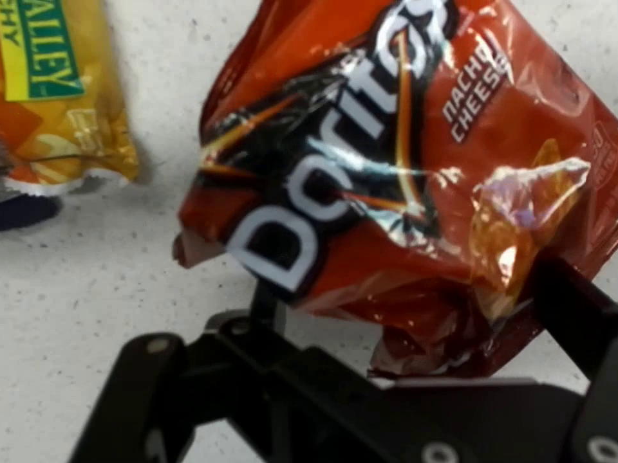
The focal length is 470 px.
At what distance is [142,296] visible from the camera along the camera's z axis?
0.660 ft

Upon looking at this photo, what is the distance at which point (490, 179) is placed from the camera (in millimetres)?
126

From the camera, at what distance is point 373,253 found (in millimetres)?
116

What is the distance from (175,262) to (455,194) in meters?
0.119

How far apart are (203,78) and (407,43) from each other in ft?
0.249

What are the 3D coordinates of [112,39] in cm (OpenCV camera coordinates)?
(-6.6, -6.5, 15.9)

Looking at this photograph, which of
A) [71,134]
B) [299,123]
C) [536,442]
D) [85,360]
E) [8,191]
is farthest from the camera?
[85,360]

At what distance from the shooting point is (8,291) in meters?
0.205

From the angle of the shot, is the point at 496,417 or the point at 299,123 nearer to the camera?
the point at 496,417

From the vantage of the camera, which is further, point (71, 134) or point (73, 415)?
point (73, 415)

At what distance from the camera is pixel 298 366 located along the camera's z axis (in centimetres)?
9.3

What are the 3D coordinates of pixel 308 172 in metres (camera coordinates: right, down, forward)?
(0.000, -0.014, 0.114)

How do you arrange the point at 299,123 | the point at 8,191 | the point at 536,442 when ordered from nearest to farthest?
the point at 536,442 < the point at 299,123 < the point at 8,191

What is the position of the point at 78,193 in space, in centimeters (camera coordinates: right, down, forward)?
(-8.8, -1.5, 18.3)

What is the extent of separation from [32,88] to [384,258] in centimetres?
11.4

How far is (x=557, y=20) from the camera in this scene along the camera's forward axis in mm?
146

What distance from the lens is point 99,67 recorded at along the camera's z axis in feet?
0.477

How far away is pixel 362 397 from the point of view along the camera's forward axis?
8.2cm

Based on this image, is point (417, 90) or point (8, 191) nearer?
point (417, 90)

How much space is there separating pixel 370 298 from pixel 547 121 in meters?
0.072

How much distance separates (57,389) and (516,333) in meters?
0.205

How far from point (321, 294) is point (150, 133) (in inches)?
3.70

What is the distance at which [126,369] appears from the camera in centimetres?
9.8
